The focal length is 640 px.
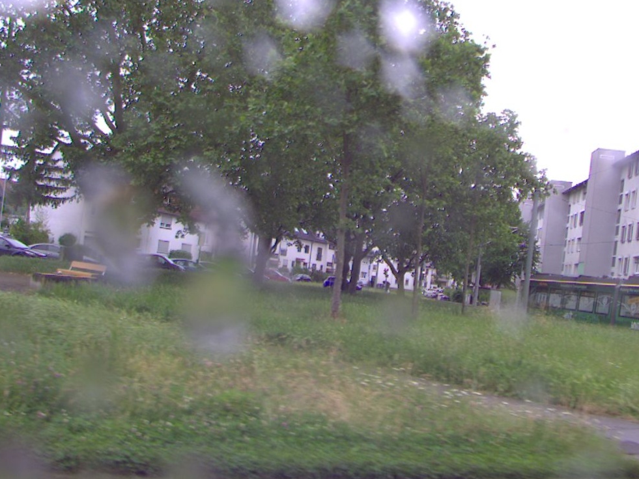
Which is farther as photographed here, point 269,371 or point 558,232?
point 558,232

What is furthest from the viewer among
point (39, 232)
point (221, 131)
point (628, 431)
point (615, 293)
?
point (39, 232)

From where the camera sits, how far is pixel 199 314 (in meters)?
14.3

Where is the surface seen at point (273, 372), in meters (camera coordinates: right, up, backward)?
(-0.49, -1.41, -7.02)

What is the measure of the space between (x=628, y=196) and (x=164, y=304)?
158 feet

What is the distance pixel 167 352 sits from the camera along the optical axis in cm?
732

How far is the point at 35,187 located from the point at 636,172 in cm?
5469

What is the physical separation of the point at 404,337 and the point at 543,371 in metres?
3.25

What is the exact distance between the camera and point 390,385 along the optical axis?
661cm

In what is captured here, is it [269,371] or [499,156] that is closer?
[269,371]

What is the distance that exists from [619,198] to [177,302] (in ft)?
162

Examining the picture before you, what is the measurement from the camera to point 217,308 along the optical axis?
50.9ft

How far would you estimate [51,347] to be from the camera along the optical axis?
5.89 m

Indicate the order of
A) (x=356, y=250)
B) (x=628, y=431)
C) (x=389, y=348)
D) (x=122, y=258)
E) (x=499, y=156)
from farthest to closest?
1. (x=356, y=250)
2. (x=122, y=258)
3. (x=499, y=156)
4. (x=389, y=348)
5. (x=628, y=431)

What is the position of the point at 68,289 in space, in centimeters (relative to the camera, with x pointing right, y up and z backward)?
(-656, -128, -1726)

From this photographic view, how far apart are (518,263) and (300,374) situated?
5437 centimetres

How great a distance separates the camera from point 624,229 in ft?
174

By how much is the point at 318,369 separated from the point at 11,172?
207ft

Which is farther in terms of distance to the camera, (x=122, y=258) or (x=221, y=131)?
(x=122, y=258)

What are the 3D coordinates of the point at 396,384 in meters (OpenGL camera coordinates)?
(0.89, -1.60, -7.25)

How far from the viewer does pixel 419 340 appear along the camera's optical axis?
11.6 m

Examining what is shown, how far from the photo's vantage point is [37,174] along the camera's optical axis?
209ft

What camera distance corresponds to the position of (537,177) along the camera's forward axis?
40980 millimetres
